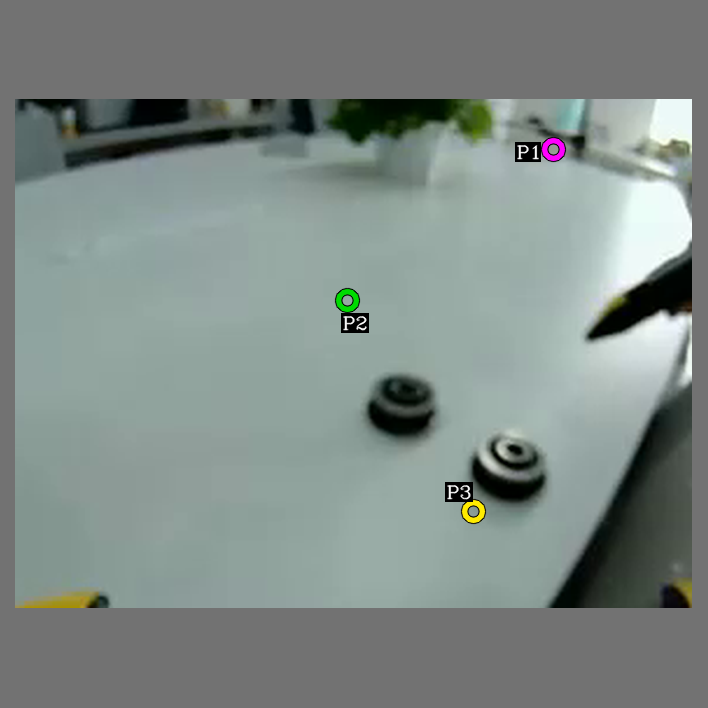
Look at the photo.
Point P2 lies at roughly 45.5 centimeters from the camera.
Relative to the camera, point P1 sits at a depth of 189.0 centimeters.
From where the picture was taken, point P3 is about 25.1 centimeters away.
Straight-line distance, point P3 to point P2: 25.3 centimeters.
